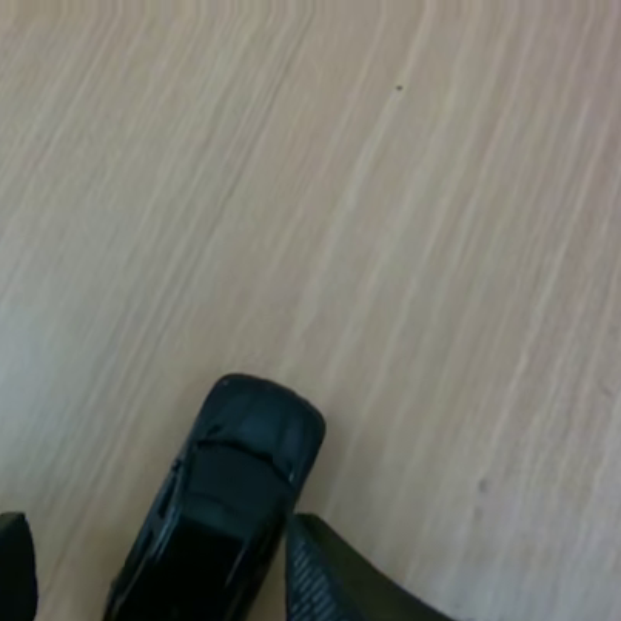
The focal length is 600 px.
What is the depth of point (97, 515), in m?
0.141
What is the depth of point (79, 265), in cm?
15.1
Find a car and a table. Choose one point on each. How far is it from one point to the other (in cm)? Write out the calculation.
Car: pixel (211, 532), depth ≈ 12.0 cm
Table: pixel (424, 231), depth ≈ 14.8 cm
Offset across the image ≈ 8.5 cm
Depth offset = 14.8 - 12.0 = 2.8 cm
Distance = √(offset across the image² + depth offset²) = √(8.5² + 2.8²) = 8.9 cm
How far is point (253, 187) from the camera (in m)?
0.152
